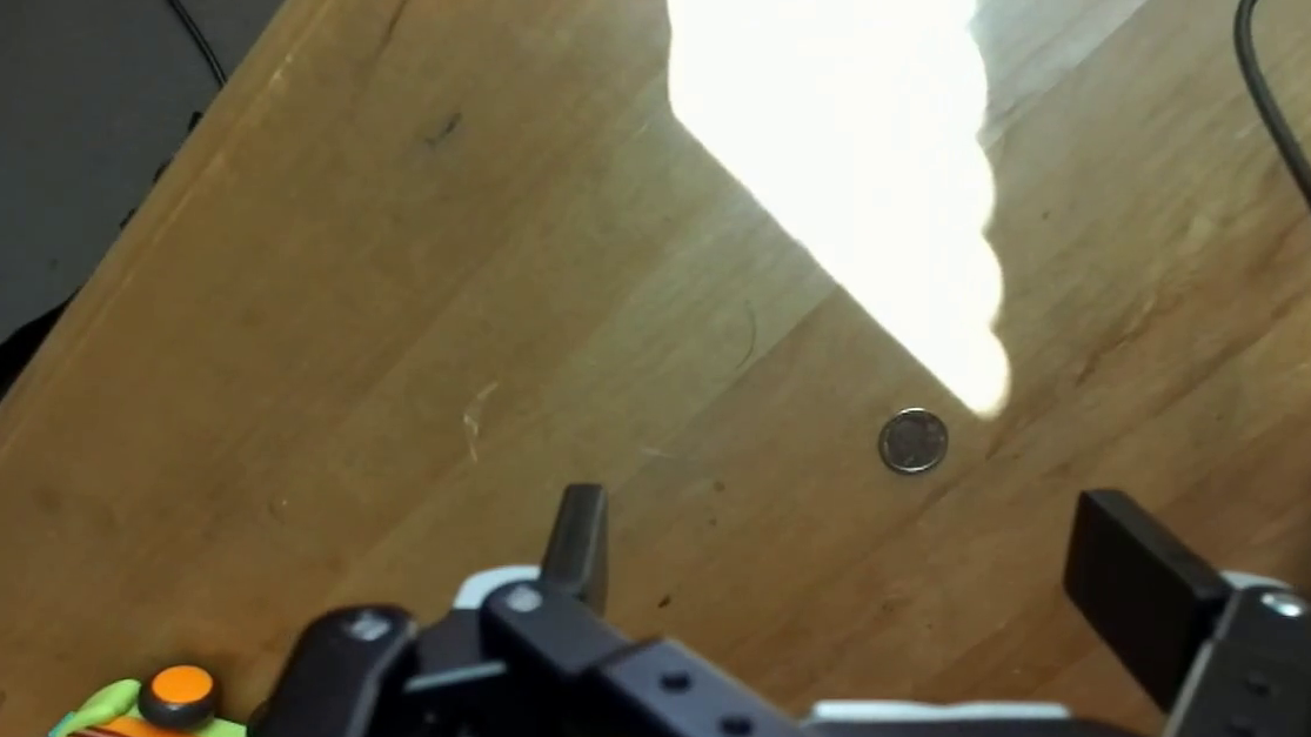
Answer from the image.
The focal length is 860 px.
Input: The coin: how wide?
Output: 25 millimetres
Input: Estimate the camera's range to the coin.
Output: 309 millimetres
